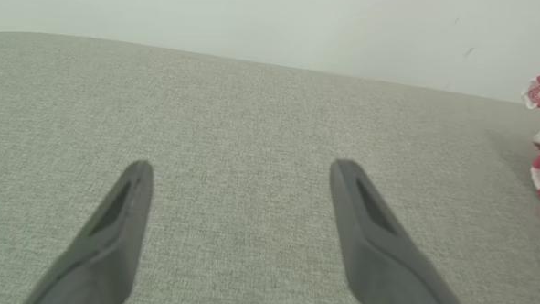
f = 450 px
How far apart, point to point, are the surface at (450, 238) and the surface at (247, 286) in cm? roughly 12.2 cm
Check whether the surface at (436, 24) lies at a greater depth than the surface at (247, 286). Reply YES or NO. YES
what depth is the surface at (391, 125) at
I need it in cm. roughly 35.9 cm
Can you tell how much farther the camera is from the surface at (397, 92) than from the surface at (145, 131) in cm? roughly 13.4 cm
Checking: how far is the surface at (391, 125) from the surface at (64, 155) in cm? roughly 24.3 cm
Is the camera more than 60 cm away from the surface at (450, 238)? Reply YES or NO. NO
From the viewpoint of this shot, is the surface at (64, 155) under 40 cm away? Reply YES or NO. YES
Between the surface at (145, 131) and the surface at (436, 24), how far is it in cm? roughly 45.7 cm
